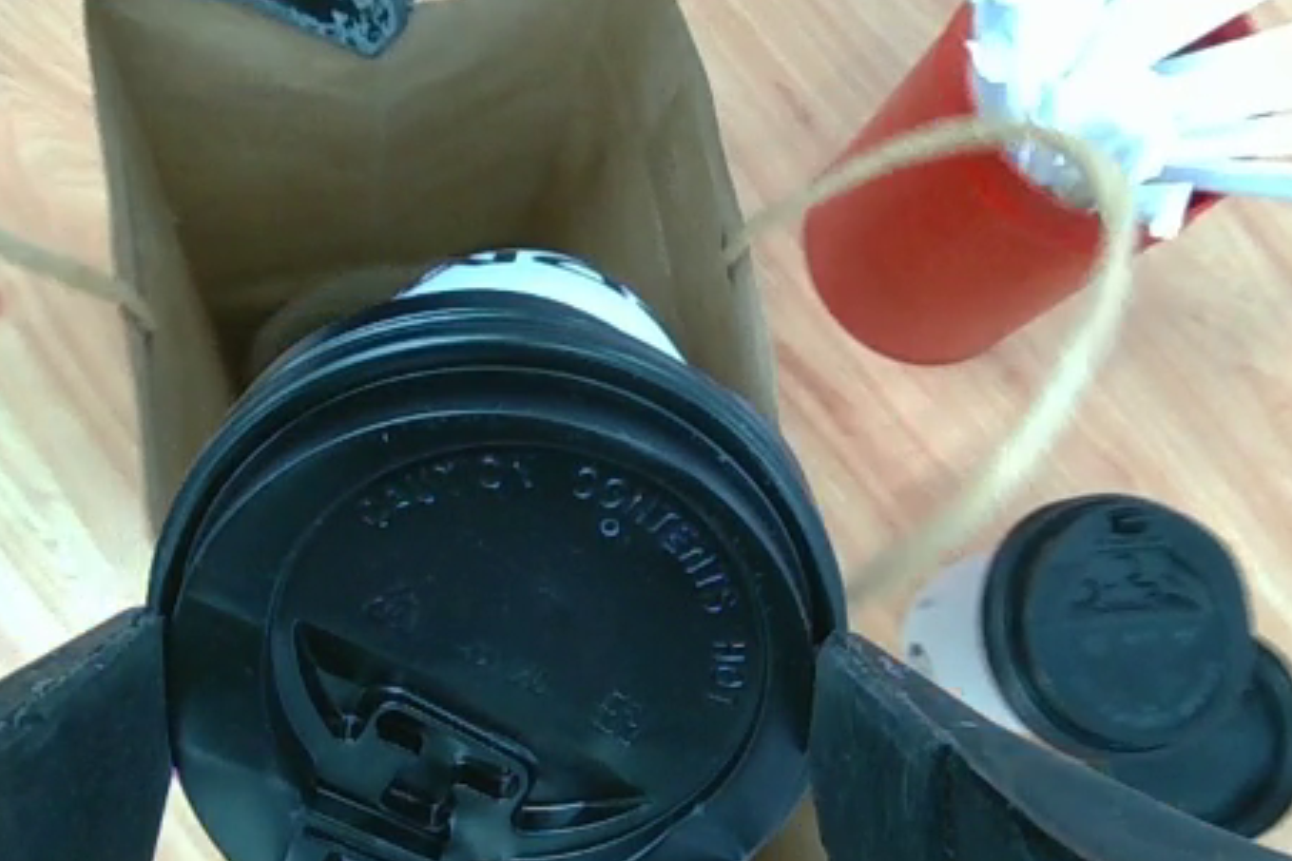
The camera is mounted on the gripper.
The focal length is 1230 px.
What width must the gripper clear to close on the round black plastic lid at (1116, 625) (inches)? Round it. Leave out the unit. 3
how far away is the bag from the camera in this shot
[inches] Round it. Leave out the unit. 12
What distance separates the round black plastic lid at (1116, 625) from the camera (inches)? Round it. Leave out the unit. 15
